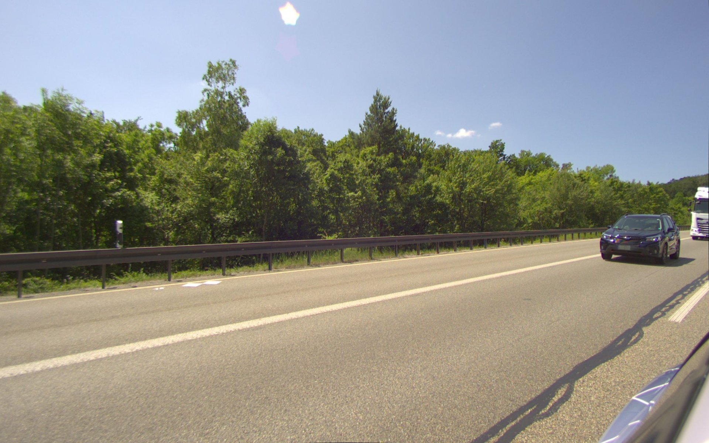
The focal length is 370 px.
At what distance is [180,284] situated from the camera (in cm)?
785

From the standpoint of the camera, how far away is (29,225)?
1301 cm

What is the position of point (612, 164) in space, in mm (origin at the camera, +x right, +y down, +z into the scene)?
(44287, -8627, 61724)

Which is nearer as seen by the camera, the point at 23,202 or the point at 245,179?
the point at 23,202

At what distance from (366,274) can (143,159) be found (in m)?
16.2

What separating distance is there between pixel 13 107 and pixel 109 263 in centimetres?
1140

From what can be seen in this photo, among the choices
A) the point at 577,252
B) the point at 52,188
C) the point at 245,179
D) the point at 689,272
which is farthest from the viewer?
the point at 245,179

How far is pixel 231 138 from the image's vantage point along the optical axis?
2262 cm

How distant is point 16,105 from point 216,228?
10.1 meters

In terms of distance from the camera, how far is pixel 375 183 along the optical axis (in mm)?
23744

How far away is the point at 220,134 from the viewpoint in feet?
68.5

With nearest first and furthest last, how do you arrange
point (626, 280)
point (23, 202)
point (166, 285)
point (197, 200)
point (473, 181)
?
point (166, 285), point (626, 280), point (23, 202), point (197, 200), point (473, 181)

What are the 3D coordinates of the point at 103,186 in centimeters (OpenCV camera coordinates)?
(-994, -118, 1481)

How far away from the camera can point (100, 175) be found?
1461cm

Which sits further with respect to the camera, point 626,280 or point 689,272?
point 689,272

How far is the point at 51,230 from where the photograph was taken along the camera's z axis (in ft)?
49.3

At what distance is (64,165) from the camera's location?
1344 cm

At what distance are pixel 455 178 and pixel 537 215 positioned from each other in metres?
17.7

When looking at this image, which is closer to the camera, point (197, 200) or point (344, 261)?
point (344, 261)

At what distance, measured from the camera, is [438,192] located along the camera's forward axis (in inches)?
1074

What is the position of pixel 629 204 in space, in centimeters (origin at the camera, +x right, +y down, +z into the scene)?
(4246, -187, 5568)

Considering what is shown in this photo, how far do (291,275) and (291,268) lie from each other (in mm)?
1825

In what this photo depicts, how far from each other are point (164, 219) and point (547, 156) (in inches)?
2813
